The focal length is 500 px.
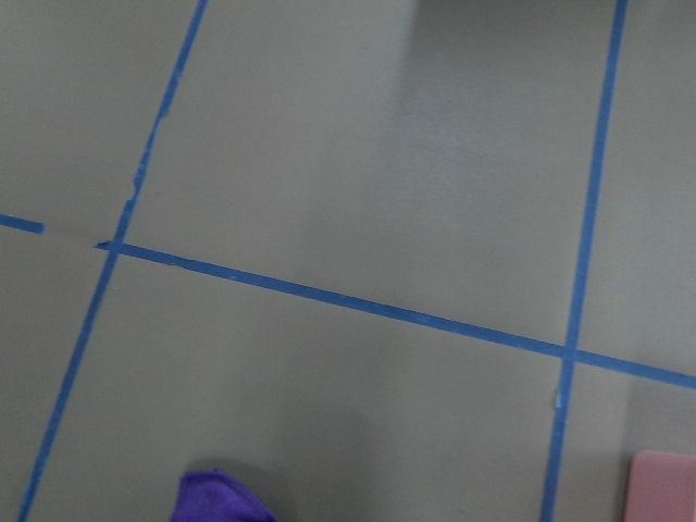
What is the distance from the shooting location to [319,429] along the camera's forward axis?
1.318ft

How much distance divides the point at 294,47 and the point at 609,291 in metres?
0.36

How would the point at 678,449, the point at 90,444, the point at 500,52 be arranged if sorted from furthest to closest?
the point at 500,52 > the point at 90,444 > the point at 678,449

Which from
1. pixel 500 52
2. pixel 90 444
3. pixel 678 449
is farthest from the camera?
pixel 500 52

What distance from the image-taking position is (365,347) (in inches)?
16.32

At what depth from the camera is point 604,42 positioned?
46.5cm

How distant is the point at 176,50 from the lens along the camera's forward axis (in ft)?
1.61

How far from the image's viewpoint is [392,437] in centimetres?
39.7

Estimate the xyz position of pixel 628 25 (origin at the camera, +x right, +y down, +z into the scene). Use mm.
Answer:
(260, -218, 467)

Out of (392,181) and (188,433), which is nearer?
(188,433)

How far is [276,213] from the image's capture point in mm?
446

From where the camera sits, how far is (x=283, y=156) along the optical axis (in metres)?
0.46

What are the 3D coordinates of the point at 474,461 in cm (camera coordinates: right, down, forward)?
(9.7, 15.7, 39.0)

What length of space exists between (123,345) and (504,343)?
317mm

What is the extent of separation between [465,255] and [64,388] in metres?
0.35

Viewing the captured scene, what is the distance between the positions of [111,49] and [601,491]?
0.58 meters

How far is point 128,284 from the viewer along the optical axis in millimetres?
438

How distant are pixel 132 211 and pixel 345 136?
204mm

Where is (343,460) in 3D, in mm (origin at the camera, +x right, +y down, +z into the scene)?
(-5, 158, 395)

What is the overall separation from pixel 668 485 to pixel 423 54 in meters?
0.41

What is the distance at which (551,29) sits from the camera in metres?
0.47

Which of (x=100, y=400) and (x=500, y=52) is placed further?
(x=500, y=52)

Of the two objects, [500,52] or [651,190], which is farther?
[500,52]
